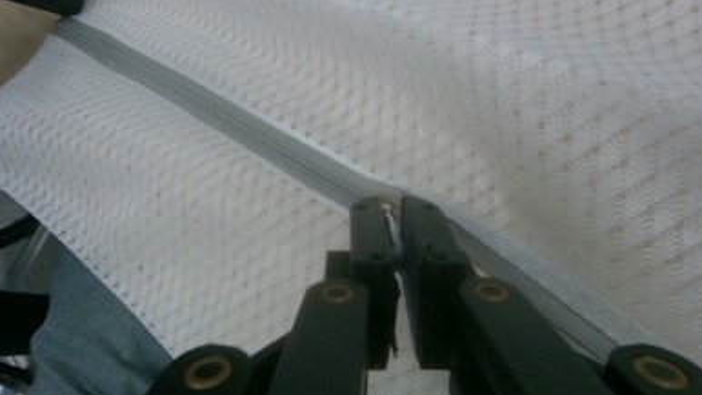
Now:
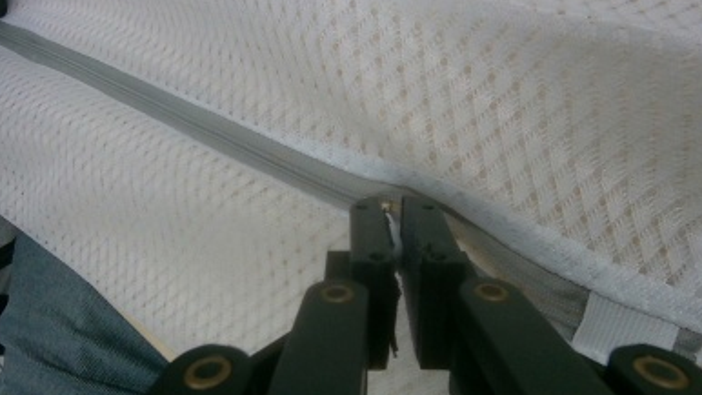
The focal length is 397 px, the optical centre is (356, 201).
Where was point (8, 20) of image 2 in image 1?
[82, 19]
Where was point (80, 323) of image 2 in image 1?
[127, 354]
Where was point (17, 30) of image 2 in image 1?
[93, 31]
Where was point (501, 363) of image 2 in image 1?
on the gripper
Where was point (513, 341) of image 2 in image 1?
on the gripper
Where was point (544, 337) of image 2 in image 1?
on the gripper
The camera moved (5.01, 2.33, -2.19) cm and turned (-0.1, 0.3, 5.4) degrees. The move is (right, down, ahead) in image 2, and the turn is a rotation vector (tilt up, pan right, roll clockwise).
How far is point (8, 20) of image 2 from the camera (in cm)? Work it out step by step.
Same point in image 1: (82, 19)
Lens distortion: small
With the camera's turn undone = (82, 19) rotated by (0.1, -0.3, -5.4) degrees = (63, 44)
Shift in x = 63 - 8 = 55 px
Pixels from centre = 63 - 356 = -293 px
Depth = (focal length * move right - pixels from centre * move ahead) / shift = (397 * 5.01 - (-293) * (-2.19)) / 55 = (1988.97 - 641.67) / 55 = 1347.3 / 55 = 24.5 cm
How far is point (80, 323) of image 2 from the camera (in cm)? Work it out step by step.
Same point in image 1: (127, 354)
Lens distortion: small
With the camera's turn undone = (127, 354) rotated by (0.1, -0.3, -5.4) degrees = (140, 375)
Shift in x = 140 - 80 = 60 px
Pixels from centre = 140 - 356 = -216 px
Depth = (focal length * move right - pixels from centre * move ahead) / shift = (397 * 5.01 - (-216) * (-2.19)) / 60 = (1988.97 - 473.04) / 60 = 1515.93 / 60 = 25.3 cm
